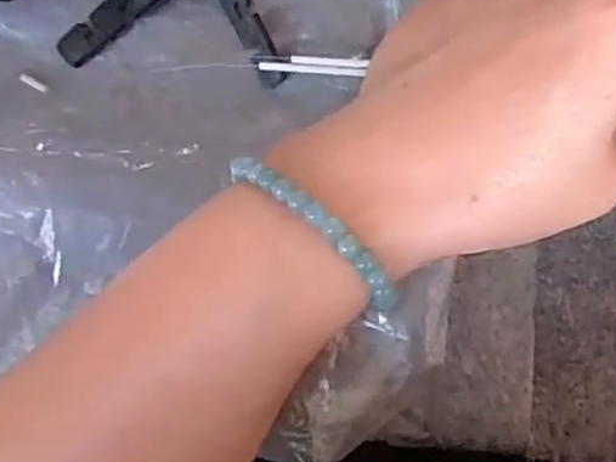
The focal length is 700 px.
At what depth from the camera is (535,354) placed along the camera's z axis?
22.3 cm

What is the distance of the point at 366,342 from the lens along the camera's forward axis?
22.6cm

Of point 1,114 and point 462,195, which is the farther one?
point 1,114

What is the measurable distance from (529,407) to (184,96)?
0.152 meters

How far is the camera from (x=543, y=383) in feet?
0.731

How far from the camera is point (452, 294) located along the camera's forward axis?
224mm

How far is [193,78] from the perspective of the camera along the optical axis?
0.236 m

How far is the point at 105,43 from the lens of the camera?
0.236 meters

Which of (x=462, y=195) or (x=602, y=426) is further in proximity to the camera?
(x=602, y=426)

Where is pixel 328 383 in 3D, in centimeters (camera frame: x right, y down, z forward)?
(0.7, 4.9, 23.0)

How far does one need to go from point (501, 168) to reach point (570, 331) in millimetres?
84

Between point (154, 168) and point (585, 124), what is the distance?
5.19 inches

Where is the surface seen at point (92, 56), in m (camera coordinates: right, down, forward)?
(-0.071, -0.058, 0.237)

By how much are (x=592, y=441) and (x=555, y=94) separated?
4.77 inches

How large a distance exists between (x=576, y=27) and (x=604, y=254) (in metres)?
0.089

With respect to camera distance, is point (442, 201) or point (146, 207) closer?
point (442, 201)

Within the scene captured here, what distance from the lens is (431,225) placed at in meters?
0.166

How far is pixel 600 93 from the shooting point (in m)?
0.160

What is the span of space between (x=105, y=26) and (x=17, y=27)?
31 mm

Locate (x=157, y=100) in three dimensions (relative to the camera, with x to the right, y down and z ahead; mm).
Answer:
(-50, -44, 236)

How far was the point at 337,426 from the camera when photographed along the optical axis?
23.0 cm
